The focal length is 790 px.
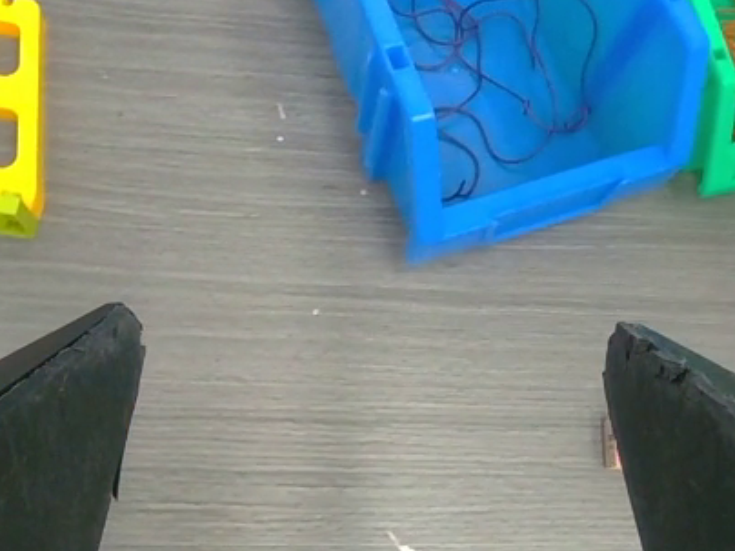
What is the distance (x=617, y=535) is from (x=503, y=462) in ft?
0.217

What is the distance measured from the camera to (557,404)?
0.406 metres

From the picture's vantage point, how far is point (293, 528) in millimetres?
376

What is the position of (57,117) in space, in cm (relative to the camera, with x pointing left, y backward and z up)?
(16.9, -42.8, 8.7)

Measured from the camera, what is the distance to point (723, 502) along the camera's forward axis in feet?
0.321

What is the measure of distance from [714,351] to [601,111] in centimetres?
14.7

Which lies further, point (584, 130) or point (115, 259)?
point (584, 130)

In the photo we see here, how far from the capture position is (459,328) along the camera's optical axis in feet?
1.359

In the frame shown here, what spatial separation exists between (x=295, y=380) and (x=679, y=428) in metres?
0.298

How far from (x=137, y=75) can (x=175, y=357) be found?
16.4 centimetres

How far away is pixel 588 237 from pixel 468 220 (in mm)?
101

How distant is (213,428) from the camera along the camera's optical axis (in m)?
0.386

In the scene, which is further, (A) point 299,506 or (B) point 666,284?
(B) point 666,284

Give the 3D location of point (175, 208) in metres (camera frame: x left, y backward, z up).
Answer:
(0.102, -0.419, 0.036)

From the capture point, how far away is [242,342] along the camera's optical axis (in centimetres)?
40.1

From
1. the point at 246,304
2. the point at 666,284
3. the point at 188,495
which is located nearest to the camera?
the point at 188,495

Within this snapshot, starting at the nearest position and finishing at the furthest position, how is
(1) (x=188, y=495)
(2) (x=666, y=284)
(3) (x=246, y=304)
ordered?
(1) (x=188, y=495)
(3) (x=246, y=304)
(2) (x=666, y=284)

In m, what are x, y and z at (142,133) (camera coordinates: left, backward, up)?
(0.123, -0.431, 0.078)

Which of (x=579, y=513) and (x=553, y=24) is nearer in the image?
(x=579, y=513)

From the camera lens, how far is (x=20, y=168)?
400 mm

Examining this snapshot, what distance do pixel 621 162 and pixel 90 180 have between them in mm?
277

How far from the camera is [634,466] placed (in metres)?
0.131

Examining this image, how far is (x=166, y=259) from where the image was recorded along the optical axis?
1.346 ft
